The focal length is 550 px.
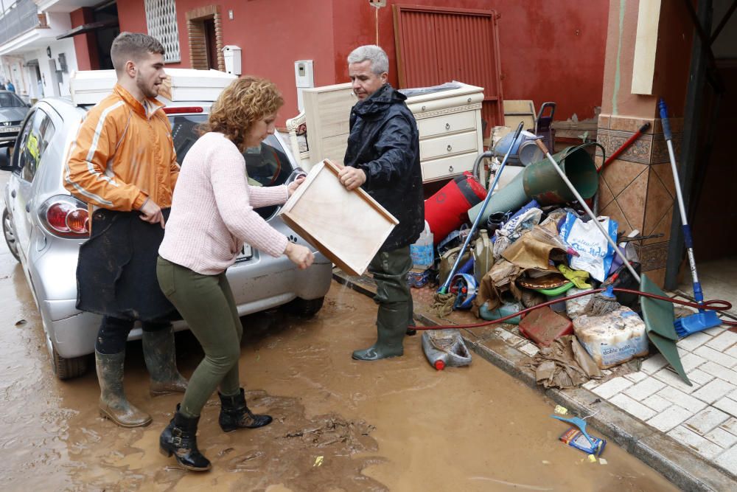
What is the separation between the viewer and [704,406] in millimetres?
3086

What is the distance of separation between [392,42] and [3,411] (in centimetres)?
590

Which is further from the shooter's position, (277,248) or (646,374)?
(646,374)

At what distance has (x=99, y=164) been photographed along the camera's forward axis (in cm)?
275

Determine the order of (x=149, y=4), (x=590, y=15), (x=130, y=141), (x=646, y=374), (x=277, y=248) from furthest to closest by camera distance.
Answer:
1. (x=149, y=4)
2. (x=590, y=15)
3. (x=646, y=374)
4. (x=130, y=141)
5. (x=277, y=248)

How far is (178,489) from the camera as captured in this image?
2607mm

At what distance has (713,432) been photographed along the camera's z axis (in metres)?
2.88

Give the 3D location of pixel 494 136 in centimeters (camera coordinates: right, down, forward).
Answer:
(150, -130, 655)

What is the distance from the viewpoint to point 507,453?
2848mm

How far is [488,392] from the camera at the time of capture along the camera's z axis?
3.41 metres

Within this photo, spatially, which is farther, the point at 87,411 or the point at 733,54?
the point at 733,54

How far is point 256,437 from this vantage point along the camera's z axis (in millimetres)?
2982

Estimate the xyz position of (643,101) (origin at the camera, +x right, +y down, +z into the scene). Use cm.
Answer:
(208, -109, 413)

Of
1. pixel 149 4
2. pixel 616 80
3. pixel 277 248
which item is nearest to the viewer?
pixel 277 248

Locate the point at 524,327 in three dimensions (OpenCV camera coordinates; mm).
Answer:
(1134, 590, 3986)

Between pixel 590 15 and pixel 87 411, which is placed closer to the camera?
pixel 87 411

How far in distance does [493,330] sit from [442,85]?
3357 mm

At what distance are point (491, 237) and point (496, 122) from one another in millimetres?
3617

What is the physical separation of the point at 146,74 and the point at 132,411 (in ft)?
6.13

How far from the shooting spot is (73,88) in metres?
3.55

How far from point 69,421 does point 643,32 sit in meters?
4.57

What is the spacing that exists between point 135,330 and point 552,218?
10.4 ft

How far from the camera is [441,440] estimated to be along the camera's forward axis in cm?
295
